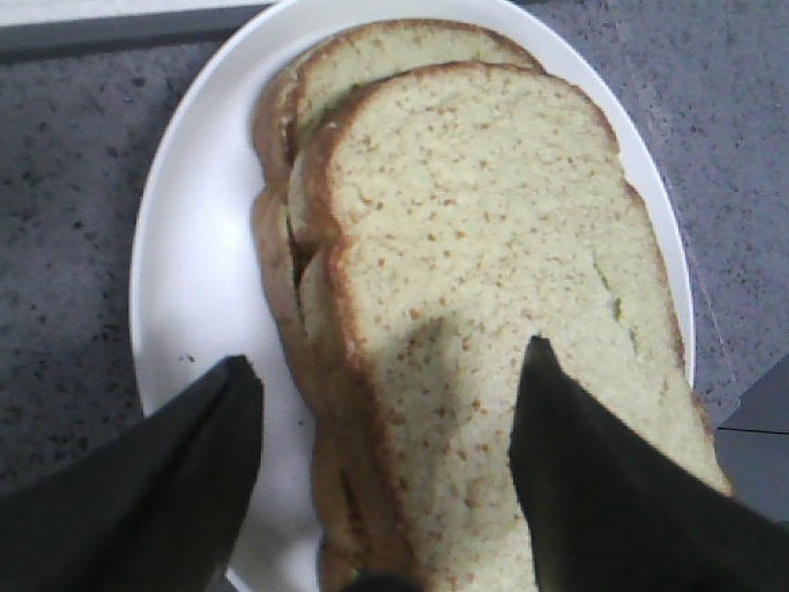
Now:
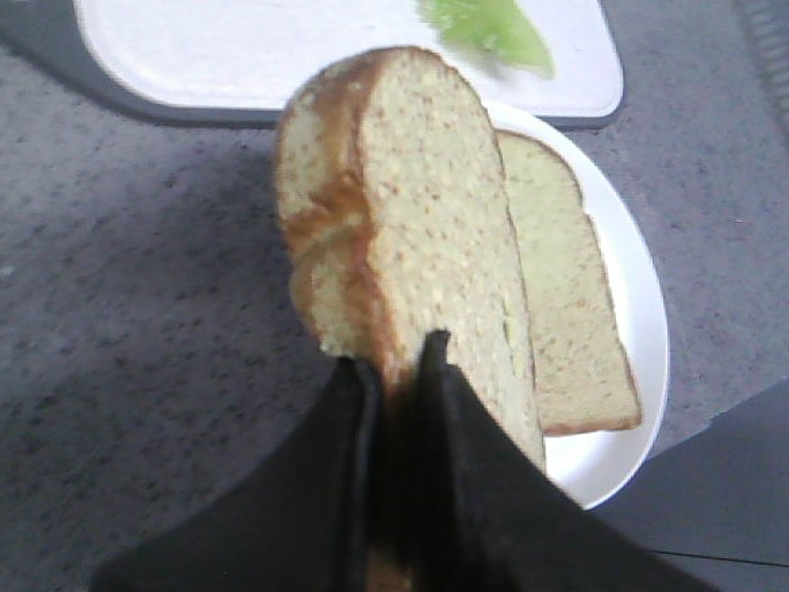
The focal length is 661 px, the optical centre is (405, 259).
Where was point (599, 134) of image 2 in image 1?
[586, 2]
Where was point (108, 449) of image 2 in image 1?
out of view
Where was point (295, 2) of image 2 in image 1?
out of view
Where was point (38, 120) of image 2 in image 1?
out of view
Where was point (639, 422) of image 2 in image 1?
hidden
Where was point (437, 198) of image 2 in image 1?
moved
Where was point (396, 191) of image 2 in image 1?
moved
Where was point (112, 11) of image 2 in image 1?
out of view
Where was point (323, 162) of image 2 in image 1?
moved
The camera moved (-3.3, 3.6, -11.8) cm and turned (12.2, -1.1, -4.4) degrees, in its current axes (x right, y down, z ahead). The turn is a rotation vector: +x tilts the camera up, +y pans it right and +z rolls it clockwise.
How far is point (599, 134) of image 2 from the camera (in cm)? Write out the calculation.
Same point in image 1: (586, 2)
Lens distortion: small
Without the rotation = (586, 2) rotated by (-12.2, 1.1, 4.4) degrees = (603, 167)
Disparity in y = 167 - 134 = 33 px
Pixels from centre = 167 - 259 = -92 px
Depth = (focal length * move down - pixels from centre * move ahead) / disparity = (661 * 3.6 - (-92) * (-11.8)) / 33 = (2379.6 - 1085.6) / 33 = 1294 / 33 = 39.2 cm
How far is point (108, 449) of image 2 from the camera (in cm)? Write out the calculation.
Same point in image 1: out of view, so can't triangulate
Depth: about 20.2 cm
